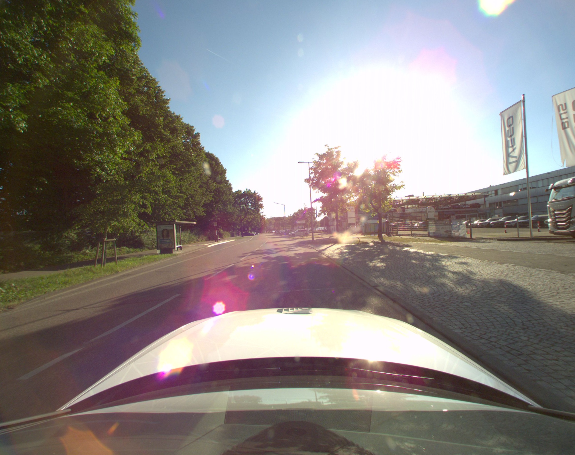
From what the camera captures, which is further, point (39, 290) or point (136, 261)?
point (136, 261)

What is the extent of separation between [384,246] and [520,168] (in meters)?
9.84

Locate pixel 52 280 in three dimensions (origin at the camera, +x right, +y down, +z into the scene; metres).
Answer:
(-8.29, 1.84, 7.46)

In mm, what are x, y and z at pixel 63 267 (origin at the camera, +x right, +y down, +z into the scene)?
(-11465, 2062, 10834)

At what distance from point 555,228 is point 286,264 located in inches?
606

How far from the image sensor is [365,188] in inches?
862

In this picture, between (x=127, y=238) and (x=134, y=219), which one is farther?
(x=127, y=238)

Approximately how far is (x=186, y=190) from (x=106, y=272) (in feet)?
51.6

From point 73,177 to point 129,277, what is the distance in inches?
417

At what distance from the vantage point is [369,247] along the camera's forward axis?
48.0ft

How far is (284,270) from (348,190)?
1580 centimetres

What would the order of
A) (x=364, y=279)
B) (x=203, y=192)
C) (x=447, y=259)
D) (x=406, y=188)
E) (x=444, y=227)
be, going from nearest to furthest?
(x=364, y=279)
(x=447, y=259)
(x=444, y=227)
(x=406, y=188)
(x=203, y=192)

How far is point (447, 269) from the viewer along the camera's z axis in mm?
6583

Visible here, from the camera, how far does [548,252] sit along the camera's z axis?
802 cm

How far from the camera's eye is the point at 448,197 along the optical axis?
196 feet

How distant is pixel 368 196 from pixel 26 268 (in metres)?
24.3

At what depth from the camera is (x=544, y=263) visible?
6.24 metres

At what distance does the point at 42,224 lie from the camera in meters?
15.7

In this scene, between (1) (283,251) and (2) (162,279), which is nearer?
(2) (162,279)

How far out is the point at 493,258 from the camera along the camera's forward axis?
7.49m

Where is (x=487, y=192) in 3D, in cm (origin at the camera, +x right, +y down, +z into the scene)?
(6151, -1059, 6761)

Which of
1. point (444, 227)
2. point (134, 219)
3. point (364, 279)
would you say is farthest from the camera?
point (444, 227)

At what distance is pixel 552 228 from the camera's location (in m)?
12.3
